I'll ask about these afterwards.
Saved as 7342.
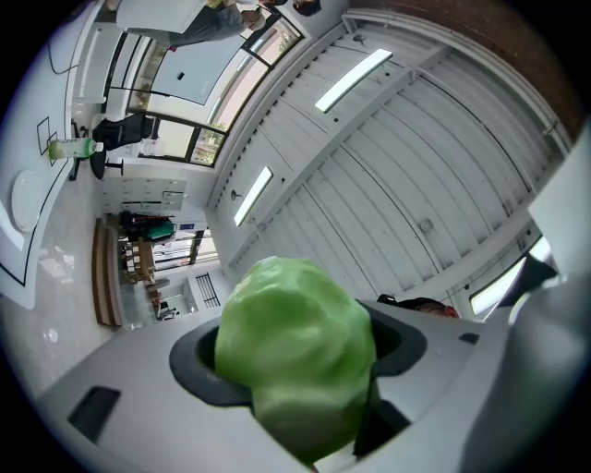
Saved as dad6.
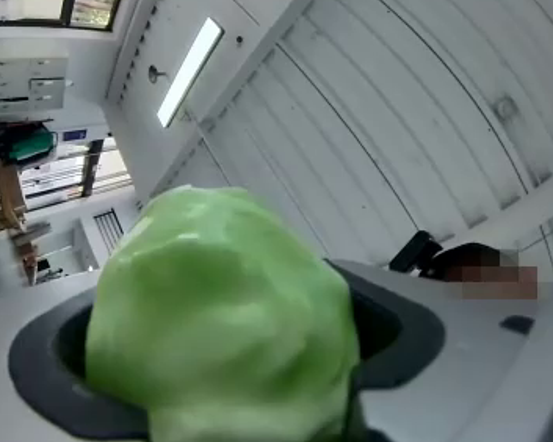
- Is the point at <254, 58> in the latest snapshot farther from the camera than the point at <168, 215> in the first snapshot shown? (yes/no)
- No
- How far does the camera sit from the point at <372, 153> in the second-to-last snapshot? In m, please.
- Approximately 1.31 m
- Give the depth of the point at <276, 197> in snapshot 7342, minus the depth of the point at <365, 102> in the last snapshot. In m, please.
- 0.54 m
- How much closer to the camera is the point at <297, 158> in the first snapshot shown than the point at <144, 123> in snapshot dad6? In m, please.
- 0.88 m
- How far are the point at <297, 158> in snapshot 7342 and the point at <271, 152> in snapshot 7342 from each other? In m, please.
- Approximately 0.63 m
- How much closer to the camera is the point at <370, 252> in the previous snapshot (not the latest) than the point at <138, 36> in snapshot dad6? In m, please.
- 0.67 m
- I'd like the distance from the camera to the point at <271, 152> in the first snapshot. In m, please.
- Approximately 2.18 m
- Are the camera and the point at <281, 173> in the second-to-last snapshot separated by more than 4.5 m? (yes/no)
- No
